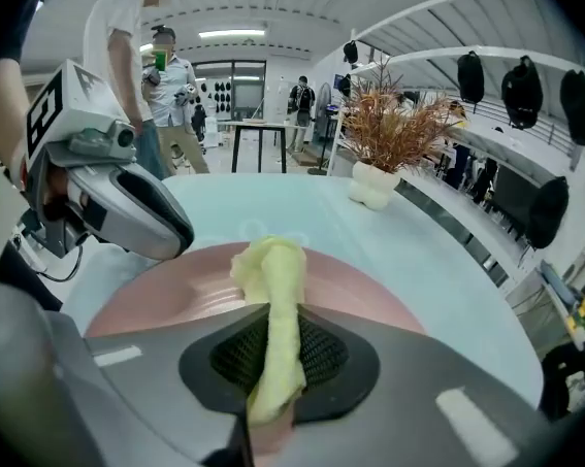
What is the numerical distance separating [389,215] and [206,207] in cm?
34.2

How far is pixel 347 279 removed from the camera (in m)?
0.13

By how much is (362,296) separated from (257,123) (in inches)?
57.58

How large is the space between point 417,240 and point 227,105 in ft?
15.29

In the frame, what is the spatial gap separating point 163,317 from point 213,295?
46 millimetres

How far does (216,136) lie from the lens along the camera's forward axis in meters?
3.09

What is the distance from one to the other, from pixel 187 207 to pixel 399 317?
30.8 cm

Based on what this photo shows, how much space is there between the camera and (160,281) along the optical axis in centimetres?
10.0

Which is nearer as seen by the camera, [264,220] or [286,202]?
[264,220]

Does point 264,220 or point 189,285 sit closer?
point 189,285

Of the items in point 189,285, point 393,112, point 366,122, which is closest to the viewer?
point 189,285

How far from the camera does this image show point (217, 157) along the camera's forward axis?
2651 mm

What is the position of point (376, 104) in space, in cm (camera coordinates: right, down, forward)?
(12.5, -18.5, 17.2)

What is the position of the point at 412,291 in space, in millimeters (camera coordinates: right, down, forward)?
(142, 70, 156)

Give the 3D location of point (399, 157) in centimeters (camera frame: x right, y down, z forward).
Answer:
(18.5, -12.7, 22.2)

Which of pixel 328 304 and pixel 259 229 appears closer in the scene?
pixel 328 304

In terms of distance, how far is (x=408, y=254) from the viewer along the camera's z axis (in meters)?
0.21

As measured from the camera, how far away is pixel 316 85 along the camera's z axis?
2.92 meters

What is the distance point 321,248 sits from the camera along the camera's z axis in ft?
0.64

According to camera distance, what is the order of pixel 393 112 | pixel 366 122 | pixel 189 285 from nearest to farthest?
pixel 189 285, pixel 393 112, pixel 366 122

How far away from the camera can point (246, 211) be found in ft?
0.79

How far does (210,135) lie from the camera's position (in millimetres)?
3021

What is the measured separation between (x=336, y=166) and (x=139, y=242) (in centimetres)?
228.1
